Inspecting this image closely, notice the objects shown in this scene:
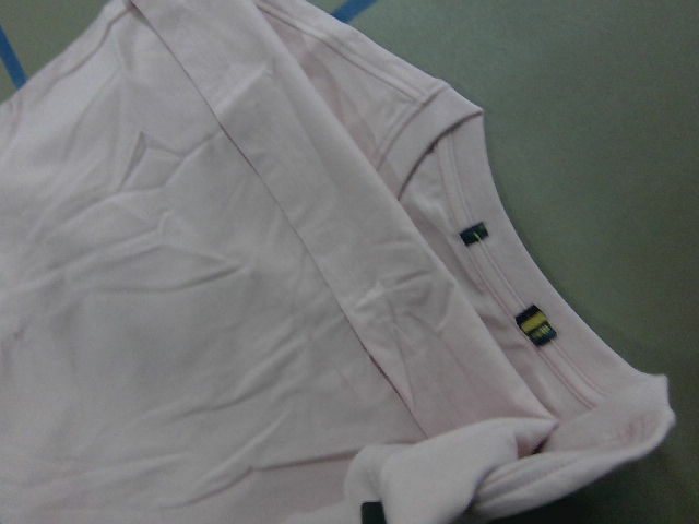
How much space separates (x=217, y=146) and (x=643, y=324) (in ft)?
0.760

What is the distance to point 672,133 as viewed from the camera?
0.757ft

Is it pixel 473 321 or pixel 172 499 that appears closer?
pixel 473 321

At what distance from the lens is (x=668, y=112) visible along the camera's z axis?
231 mm

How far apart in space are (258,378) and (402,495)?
118mm

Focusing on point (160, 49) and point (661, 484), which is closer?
point (661, 484)

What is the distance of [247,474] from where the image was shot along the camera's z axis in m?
0.265

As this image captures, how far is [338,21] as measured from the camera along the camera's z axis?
269 mm

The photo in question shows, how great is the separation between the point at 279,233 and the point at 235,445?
0.378 feet

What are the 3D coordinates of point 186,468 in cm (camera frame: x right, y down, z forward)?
(-8.9, 11.3, 27.3)

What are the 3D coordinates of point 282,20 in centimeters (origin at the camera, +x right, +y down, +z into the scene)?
(-3.7, -13.1, 27.5)

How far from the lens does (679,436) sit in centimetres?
22.3

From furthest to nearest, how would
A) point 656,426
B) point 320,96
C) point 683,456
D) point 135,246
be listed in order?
point 135,246
point 320,96
point 683,456
point 656,426

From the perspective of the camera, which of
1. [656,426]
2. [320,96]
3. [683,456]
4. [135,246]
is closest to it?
[656,426]

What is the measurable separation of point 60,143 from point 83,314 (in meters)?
0.105

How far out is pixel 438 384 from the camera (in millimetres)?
245

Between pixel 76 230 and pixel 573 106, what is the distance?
0.280 meters

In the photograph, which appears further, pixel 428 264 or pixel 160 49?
pixel 160 49

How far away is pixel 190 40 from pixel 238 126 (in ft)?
0.198

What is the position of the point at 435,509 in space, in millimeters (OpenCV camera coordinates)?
(28, 82, 166)

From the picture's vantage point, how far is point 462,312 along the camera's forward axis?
24.0cm

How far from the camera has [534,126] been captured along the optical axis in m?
0.245

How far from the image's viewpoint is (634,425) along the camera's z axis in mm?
203
